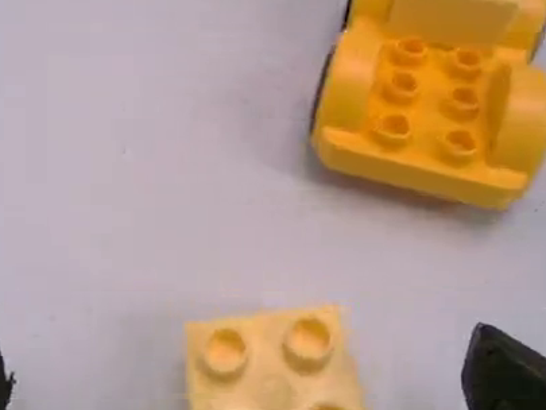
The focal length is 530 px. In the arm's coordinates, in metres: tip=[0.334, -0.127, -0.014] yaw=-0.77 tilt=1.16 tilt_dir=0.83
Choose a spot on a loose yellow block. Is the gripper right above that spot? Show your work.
Loose yellow block: at (281, 397)
Going straight down, the gripper lands at: (236, 370)
Gap right in the image ≈ 0.008 m
Gap up in the image ≈ -0.005 m
Image right, in the arm's axes = (cos(yaw), sin(yaw)) = (cos(-0.77), sin(-0.77)) = (0.718, -0.696)
Image up, in the arm's axes = (-sin(yaw), cos(yaw)) = (0.696, 0.718)
Move = gap right × image right + gap up × image up = 0.008 × (0.718, -0.696) + (-0.005) × (0.696, 0.718) = (0.002, -0.009) m
New position = tip + move = (0.334, -0.127) + (0.002, -0.009) = (0.336, -0.136) m
Length of the move = √(0.002² + (-0.009)²) = 0.009 m
Lined up (within 0.02 m)? 0.009 < 0.02, so yes
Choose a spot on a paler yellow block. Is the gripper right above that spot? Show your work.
Paler yellow block: at (459, 0)
Going straight down, the gripper lands at: (236, 370)
Gap right in the image ≈ 0.062 m
Gap up in the image ≈ 0.092 m
Image right, in the arm's axes = (cos(yaw), sin(yaw)) = (cos(-0.77), sin(-0.77)) = (0.718, -0.696)
Image up, in the arm's axes = (-sin(yaw), cos(yaw)) = (0.696, 0.718)
Move = gap right × image right + gap up × image up = 0.062 × (0.718, -0.696) + 0.092 × (0.696, 0.718) = (0.109, 0.023) m
New position = tip + move = (0.334, -0.127) + (0.109, 0.023) = (0.443, -0.104) m
Length of the move = √(0.109² + 0.023²) = 0.111 m
Lined up (within 0.02 m)? 0.111 ≥ 0.02, so no
